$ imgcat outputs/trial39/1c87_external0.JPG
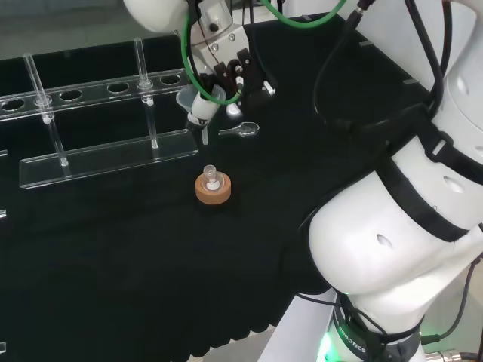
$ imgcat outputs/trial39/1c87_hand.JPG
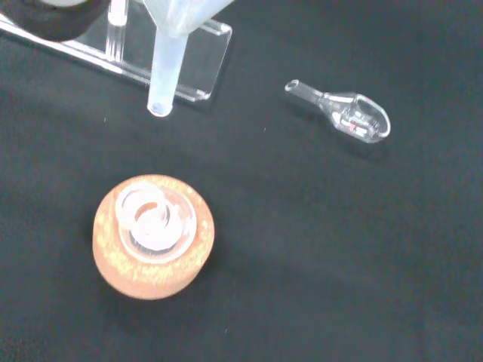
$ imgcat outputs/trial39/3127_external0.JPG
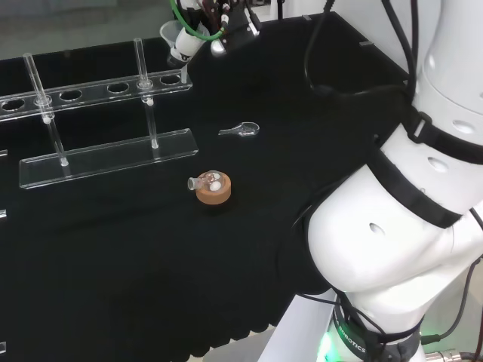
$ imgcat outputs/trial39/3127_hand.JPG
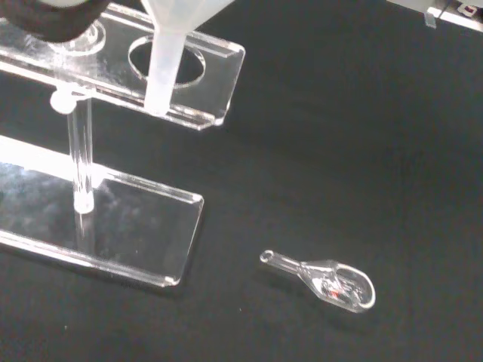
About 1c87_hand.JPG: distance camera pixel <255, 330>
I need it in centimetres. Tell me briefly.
32.4 centimeters.
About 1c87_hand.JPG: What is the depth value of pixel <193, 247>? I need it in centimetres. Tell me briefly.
Roughly 30.9 centimeters.
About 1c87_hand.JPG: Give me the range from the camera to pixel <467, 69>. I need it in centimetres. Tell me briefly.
55.7 centimeters from the camera.
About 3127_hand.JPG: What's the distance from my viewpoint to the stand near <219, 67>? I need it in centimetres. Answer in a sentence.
It's roughly 28.9 centimeters from the lens.
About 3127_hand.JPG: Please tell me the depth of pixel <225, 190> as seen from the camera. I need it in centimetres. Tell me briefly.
46.8 centimeters, roughly.
